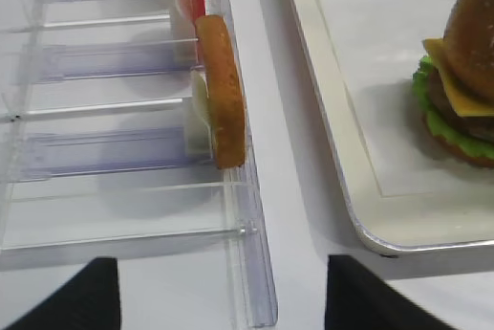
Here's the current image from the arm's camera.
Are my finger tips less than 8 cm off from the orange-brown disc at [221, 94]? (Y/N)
N
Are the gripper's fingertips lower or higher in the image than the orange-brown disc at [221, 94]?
lower
